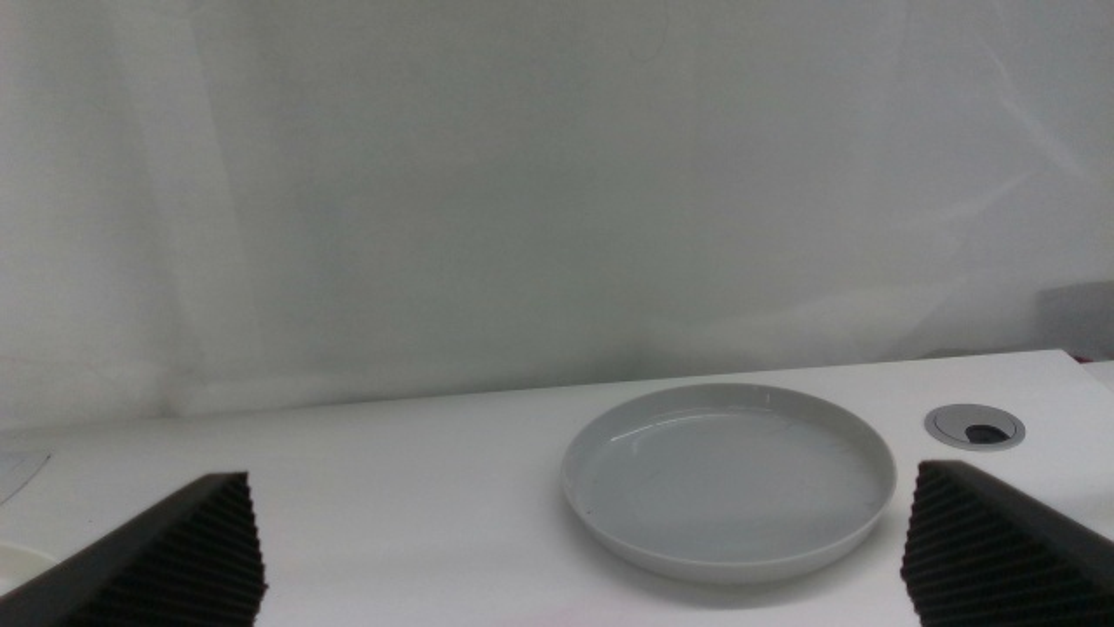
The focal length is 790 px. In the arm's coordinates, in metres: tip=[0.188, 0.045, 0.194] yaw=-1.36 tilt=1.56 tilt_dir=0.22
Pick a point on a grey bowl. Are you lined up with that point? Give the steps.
Grey bowl: at (726, 479)
Going straight down, the gripper lands: below the image
Offset right in the image ≈ 0.079 m
Offset up in the image ≈ 0.300 m
Image right, in the arm's axes = (cos(yaw), sin(yaw)) = (cos(-1.36), sin(-1.36)) = (0.209, -0.978)
Image up, in the arm's axes = (-sin(yaw), cos(yaw)) = (0.978, 0.209)
Move = offset right * image right + offset up * image up = 0.079 * (0.209, -0.978) + 0.300 * (0.978, 0.209) = (0.310, -0.015) m
Goal = tip + move = (0.188, 0.045) + (0.310, -0.015) = (0.498, 0.030) m
Distance to move = sqrt(0.310^2 + (-0.015)^2) = 0.310 m
Lined up (within 0.02 m)? 0.310 >= 0.02, so no
